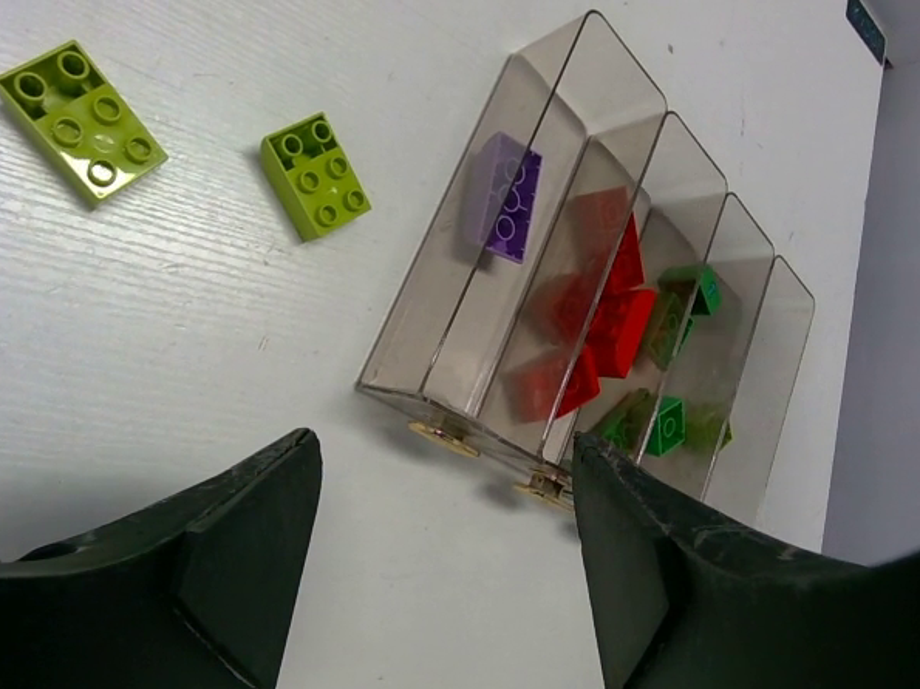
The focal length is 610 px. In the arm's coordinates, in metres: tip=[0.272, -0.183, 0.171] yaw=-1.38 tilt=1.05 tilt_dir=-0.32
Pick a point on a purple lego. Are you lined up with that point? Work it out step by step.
Purple lego: at (500, 209)
Going straight down, the gripper lands at: (228, 406)
Offset right in the picture: about 0.128 m
Offset up in the picture: about 0.099 m
Picture right, in the arm's axes = (cos(yaw), sin(yaw)) = (cos(-1.38), sin(-1.38)) = (0.190, -0.982)
Picture up, in the arm's axes = (-sin(yaw), cos(yaw)) = (0.982, 0.190)
Move = offset right * picture right + offset up * picture up = 0.128 * (0.190, -0.982) + 0.099 * (0.982, 0.190) = (0.122, -0.107) m
Goal = tip + move = (0.272, -0.183) + (0.122, -0.107) = (0.394, -0.290) m
Length of the move = sqrt(0.122^2 + (-0.107)^2) = 0.162 m
Lined up (within 0.02 m)? 0.162 >= 0.02, so no
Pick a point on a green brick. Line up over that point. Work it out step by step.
Green brick: at (70, 112)
Going straight down, the gripper lands at: (228, 406)
Offset right in the picture: about -0.062 m
Offset up in the picture: about 0.109 m
Picture right, in the arm's axes = (cos(yaw), sin(yaw)) = (cos(-1.38), sin(-1.38)) = (0.190, -0.982)
Picture up, in the arm's axes = (-sin(yaw), cos(yaw)) = (0.982, 0.190)
Move = offset right * picture right + offset up * picture up = -0.062 * (0.190, -0.982) + 0.109 * (0.982, 0.190) = (0.095, 0.082) m
Goal = tip + move = (0.272, -0.183) + (0.095, 0.082) = (0.367, -0.101) m
Length of the move = sqrt(0.095^2 + 0.082^2) = 0.125 m
Lined up already (within 0.02 m)? 0.125 >= 0.02, so no
